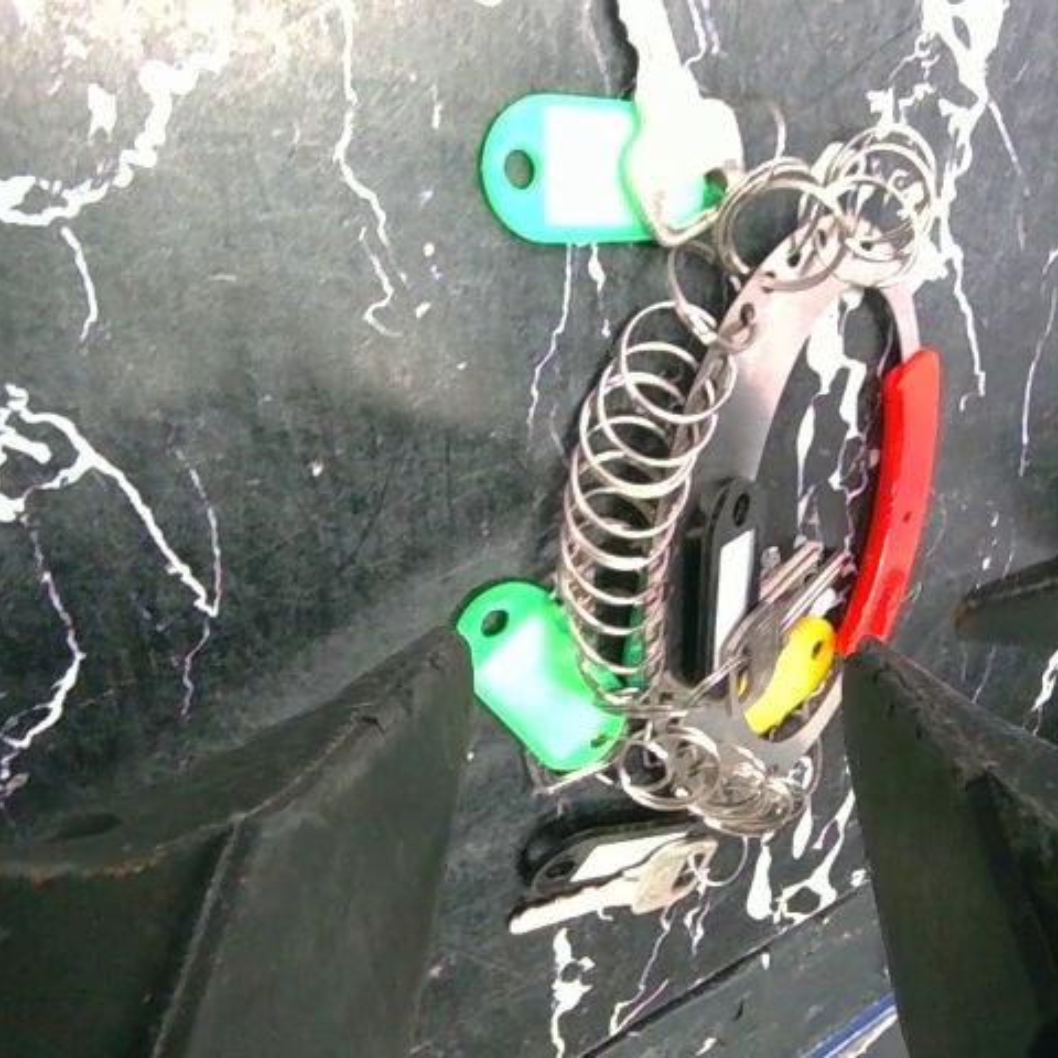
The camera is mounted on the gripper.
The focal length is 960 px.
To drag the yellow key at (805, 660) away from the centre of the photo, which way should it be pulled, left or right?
Right.
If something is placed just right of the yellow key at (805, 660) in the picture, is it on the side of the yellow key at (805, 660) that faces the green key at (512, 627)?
No.
